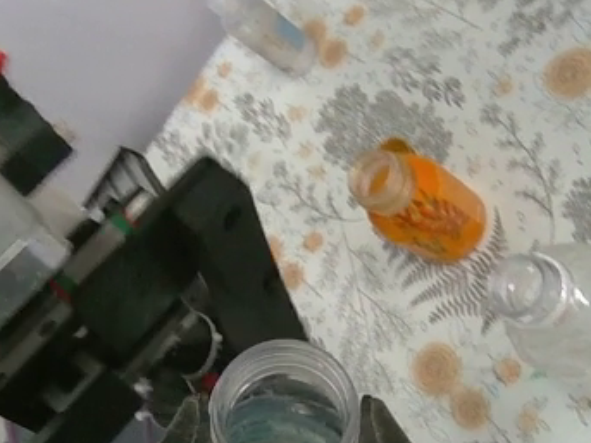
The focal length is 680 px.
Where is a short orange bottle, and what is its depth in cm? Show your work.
Pixel: (419, 205)
Edge pixels: (393, 242), (439, 166)
Apparent span = sqrt((439 - 393)^2 + (242 - 166)^2) = 89 px
Actual span ≈ 6.0 cm
Depth = focal length * actual span / apparent span = 680 * 6.0 / 89 = 45.8 cm
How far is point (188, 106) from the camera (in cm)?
77.5
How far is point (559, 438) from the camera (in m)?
0.447
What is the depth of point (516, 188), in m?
0.499
